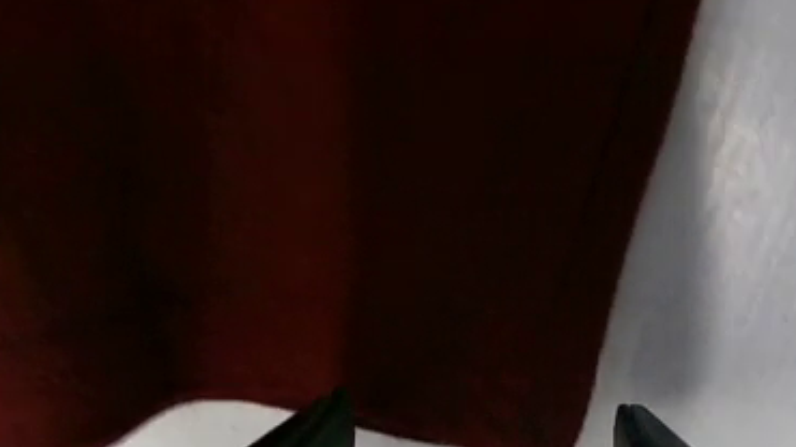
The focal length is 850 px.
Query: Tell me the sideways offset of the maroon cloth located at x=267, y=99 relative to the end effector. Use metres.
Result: 0.033 m left.
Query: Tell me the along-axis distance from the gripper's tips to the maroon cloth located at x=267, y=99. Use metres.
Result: 0.027 m.
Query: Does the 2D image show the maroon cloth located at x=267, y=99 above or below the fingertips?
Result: Above.
